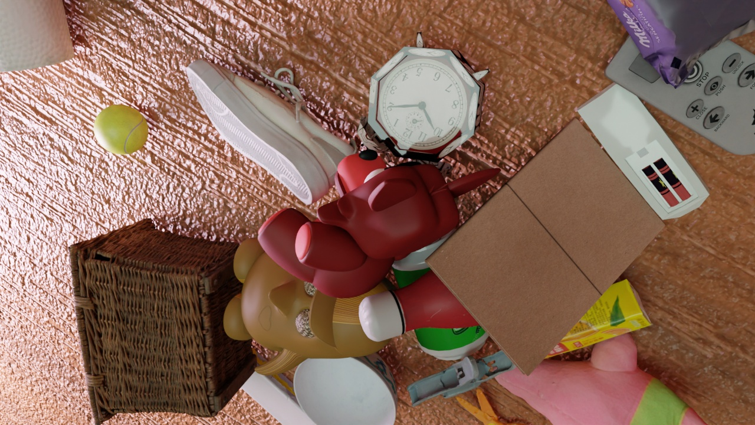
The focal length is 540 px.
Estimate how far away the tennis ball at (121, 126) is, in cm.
71.2
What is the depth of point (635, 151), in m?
0.502
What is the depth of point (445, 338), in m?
0.574
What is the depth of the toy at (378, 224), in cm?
51.3
